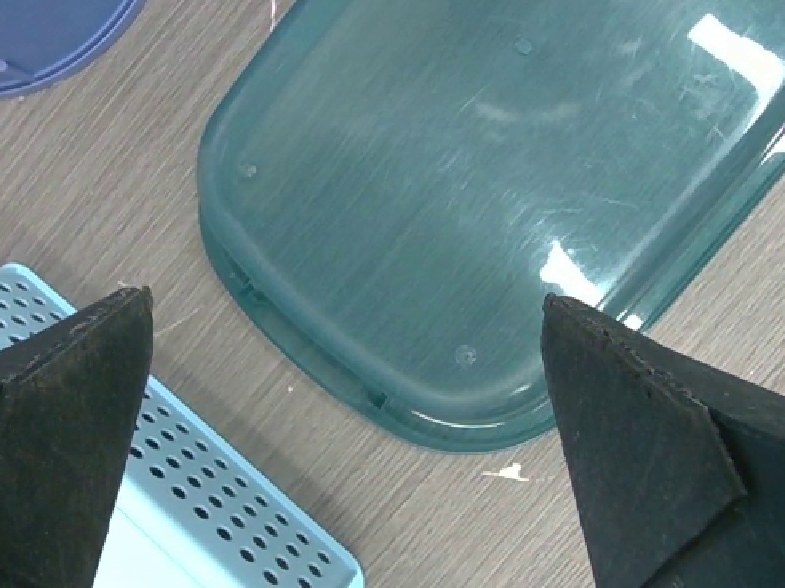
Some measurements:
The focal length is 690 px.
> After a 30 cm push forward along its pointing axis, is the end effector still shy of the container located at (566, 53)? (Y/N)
N
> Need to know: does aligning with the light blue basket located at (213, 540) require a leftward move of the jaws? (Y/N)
Y
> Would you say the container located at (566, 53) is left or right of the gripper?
right
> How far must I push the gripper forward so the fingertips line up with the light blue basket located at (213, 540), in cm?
roughly 0.9 cm
